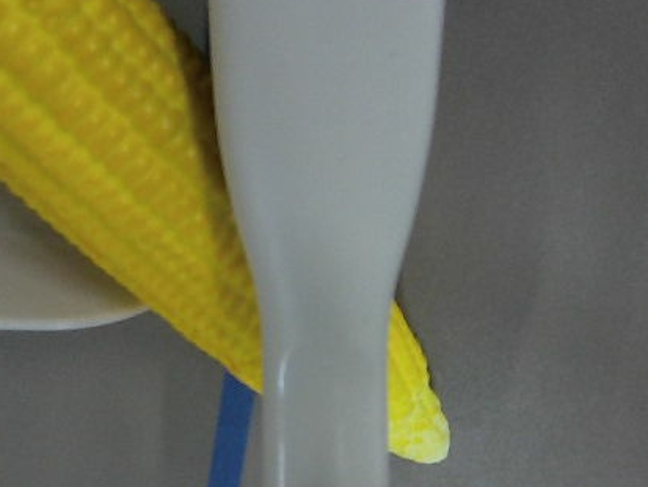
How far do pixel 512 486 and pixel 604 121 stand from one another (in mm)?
115

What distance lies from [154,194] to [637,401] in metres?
0.158

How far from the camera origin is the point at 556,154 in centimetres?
19.4

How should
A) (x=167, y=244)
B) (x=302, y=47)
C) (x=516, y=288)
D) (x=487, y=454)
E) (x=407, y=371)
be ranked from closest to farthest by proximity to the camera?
1. (x=302, y=47)
2. (x=167, y=244)
3. (x=407, y=371)
4. (x=516, y=288)
5. (x=487, y=454)

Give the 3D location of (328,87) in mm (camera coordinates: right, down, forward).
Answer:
(1, -26, 122)

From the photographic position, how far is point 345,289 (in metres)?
0.132

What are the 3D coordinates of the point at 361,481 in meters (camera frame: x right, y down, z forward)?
(0.007, 0.044, 0.138)

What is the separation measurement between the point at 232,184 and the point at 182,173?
1.5 cm

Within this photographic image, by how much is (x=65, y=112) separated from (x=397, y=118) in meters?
0.062

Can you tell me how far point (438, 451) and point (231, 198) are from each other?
121 millimetres

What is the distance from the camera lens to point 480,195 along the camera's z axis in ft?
0.652

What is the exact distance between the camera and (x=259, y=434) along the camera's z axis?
0.754 ft

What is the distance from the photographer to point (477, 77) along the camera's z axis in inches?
7.35

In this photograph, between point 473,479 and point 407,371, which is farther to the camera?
point 473,479

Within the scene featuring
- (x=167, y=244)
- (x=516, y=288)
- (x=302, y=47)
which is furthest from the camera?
(x=516, y=288)

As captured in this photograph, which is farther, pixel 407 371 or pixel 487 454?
pixel 487 454

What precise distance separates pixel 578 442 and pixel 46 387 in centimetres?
16.3

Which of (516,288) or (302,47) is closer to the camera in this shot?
(302,47)

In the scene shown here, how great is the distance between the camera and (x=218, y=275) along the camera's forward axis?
150mm

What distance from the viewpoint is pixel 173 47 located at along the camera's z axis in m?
0.142

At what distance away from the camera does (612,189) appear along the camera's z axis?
0.649 feet

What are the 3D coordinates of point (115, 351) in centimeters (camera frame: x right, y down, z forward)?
(-6.4, 3.3, 21.9)

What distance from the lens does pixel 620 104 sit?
18.9cm
